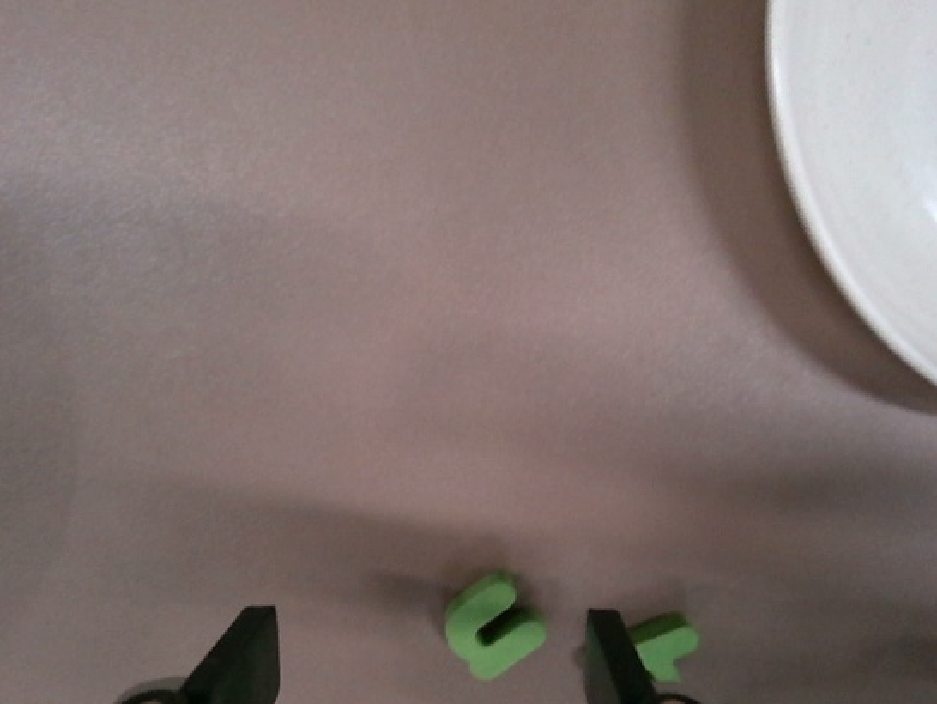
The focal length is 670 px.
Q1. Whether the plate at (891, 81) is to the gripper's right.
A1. yep

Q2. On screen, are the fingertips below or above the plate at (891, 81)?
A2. The fingertips appear below the plate at (891, 81) in the image.

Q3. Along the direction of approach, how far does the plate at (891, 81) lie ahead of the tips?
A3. The plate at (891, 81): 0.6 in.

